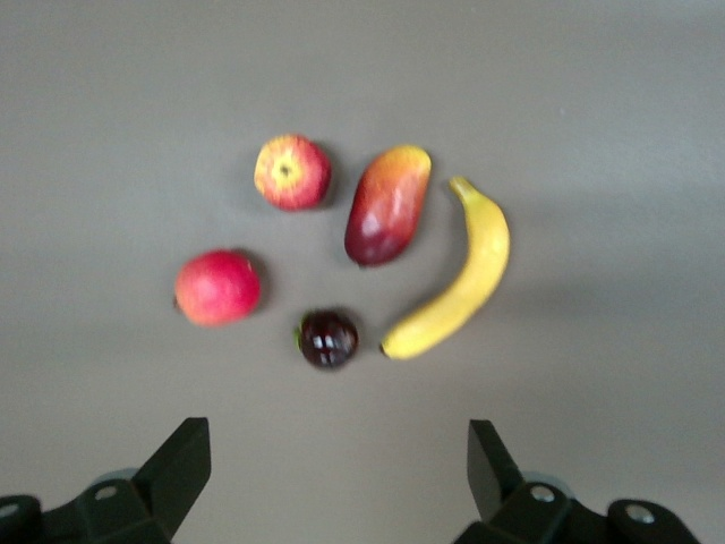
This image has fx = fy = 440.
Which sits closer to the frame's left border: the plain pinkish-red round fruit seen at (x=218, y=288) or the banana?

the plain pinkish-red round fruit

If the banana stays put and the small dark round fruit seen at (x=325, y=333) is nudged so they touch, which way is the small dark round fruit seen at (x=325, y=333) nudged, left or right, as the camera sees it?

right

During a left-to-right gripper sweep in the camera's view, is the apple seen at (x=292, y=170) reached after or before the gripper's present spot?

before

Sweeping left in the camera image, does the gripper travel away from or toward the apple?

toward

